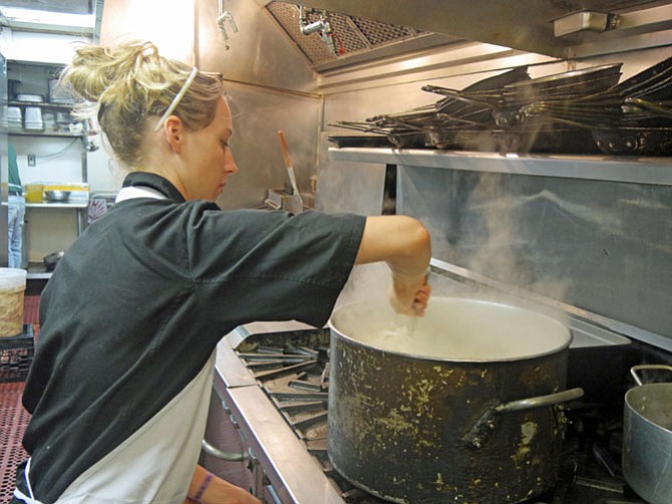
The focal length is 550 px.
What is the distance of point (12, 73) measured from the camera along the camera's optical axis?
228 inches

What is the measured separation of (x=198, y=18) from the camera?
2.67 meters

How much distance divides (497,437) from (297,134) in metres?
2.40

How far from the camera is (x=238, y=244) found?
730mm

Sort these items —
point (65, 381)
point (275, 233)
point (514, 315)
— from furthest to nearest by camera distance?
point (514, 315), point (65, 381), point (275, 233)

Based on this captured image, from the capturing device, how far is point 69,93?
1127 millimetres

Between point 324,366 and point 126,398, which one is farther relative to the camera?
point 324,366

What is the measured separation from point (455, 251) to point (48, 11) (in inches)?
116

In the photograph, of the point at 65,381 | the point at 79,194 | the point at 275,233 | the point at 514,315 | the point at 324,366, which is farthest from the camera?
the point at 79,194

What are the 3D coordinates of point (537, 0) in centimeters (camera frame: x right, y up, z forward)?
(45, 56, 122)

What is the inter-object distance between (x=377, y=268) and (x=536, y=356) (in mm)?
1270

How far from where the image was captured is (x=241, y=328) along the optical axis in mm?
1868

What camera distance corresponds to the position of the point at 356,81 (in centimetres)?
258

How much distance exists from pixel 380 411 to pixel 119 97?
0.71m

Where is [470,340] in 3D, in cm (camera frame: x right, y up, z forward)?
(32, -21, 129)

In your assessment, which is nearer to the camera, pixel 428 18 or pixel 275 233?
pixel 275 233

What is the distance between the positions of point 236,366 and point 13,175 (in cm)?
461

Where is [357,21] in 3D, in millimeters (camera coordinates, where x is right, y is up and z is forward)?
(90, 962, 2291)

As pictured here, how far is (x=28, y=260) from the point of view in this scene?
20.6 feet

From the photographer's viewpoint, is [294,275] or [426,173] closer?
[294,275]

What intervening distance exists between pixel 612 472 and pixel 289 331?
1.08m

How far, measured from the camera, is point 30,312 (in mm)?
4012

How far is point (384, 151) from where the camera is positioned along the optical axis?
1.63 metres
